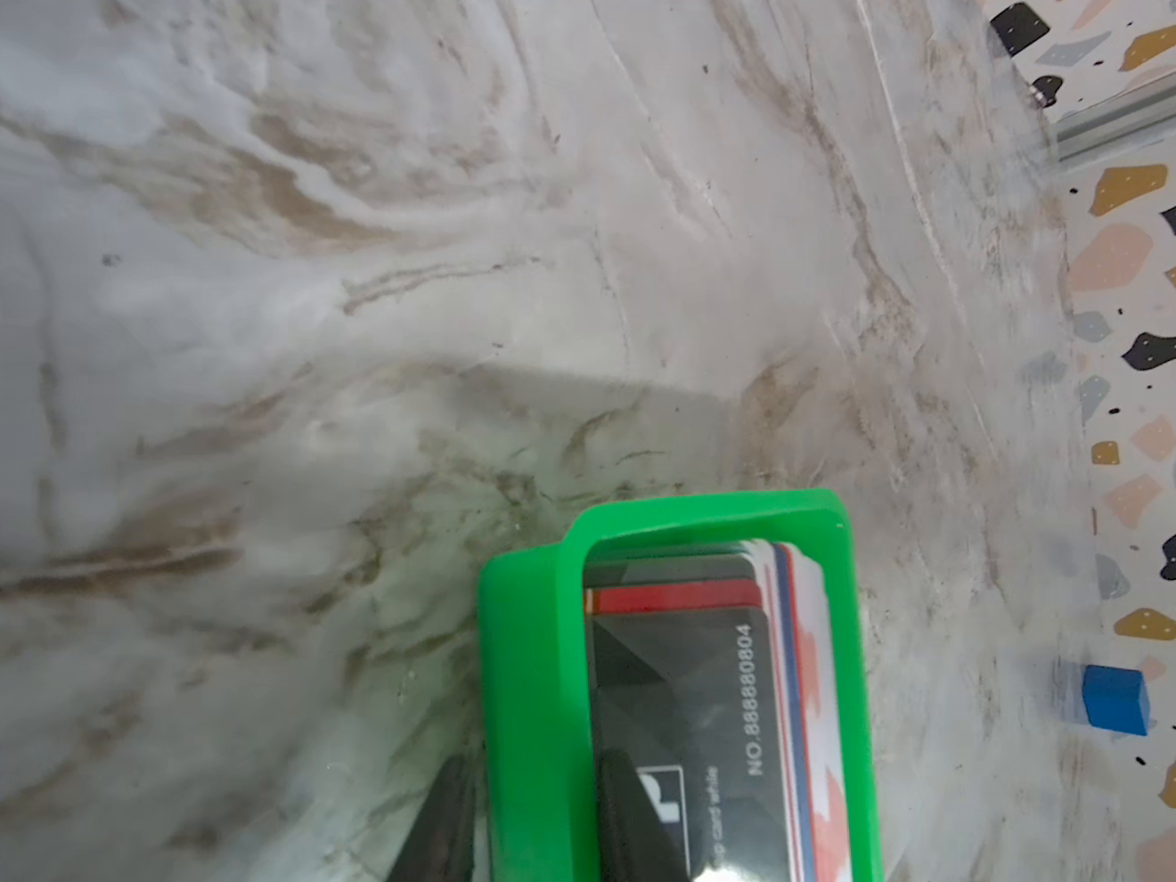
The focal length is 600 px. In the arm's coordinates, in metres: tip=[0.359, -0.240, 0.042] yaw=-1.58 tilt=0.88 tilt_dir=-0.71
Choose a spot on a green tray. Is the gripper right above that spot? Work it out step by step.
Green tray: pixel (523, 812)
Spot straight below the gripper: (529, 800)
Gap right in the picture ≈ 0.006 m
Gap up in the picture ≈ -0.006 m
Picture right, in the arm's axes = (cos(yaw), sin(yaw)) = (cos(-1.58), sin(-1.58)) = (-0.009, -1.000)
Picture up, in the arm's axes = (-sin(yaw), cos(yaw)) = (1.000, -0.009)
Move = gap right × picture right + gap up × picture up = 0.006 × (-0.009, -1.000) + (-0.006) × (1.000, -0.009) = (-0.006, -0.006) m
New position = tip + move = (0.359, -0.240) + (-0.006, -0.006) = (0.353, -0.246) m
Length of the move = √((-0.006)² + (-0.006)²) = 0.008 m
Lined up (within 0.02 m)? 0.008 < 0.02, so yes
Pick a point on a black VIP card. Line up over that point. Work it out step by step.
Black VIP card: pixel (683, 672)
Spot straight below the gripper: (529, 800)
Gap right in the picture ≈ 0.037 m
Gap up in the picture ≈ 0.014 m
Picture right, in the arm's axes = (cos(yaw), sin(yaw)) = (cos(-1.58), sin(-1.58)) = (-0.009, -1.000)
Picture up, in the arm's axes = (-sin(yaw), cos(yaw)) = (1.000, -0.009)
Move = gap right × picture right + gap up × picture up = 0.037 × (-0.009, -1.000) + 0.014 × (1.000, -0.009) = (0.014, -0.037) m
New position = tip + move = (0.359, -0.240) + (0.014, -0.037) = (0.373, -0.277) m
Length of the move = √(0.014² + (-0.037)²) = 0.040 m
Lined up already (within 0.02 m)? 0.040 ≥ 0.02, so no
